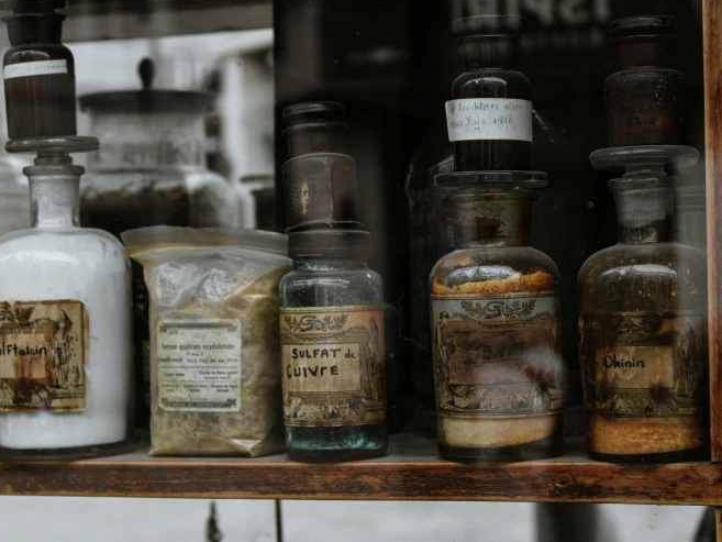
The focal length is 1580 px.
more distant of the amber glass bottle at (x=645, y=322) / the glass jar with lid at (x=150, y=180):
The glass jar with lid.
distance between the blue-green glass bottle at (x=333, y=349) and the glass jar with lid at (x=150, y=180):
28.0cm.
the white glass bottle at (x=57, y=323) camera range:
99.9cm.
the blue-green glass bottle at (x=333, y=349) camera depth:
96.4cm.
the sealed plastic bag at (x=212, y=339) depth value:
100.3cm.
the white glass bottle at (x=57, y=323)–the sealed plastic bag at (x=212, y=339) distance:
9.9cm.
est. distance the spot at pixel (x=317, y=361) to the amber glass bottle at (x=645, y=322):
19.8cm.
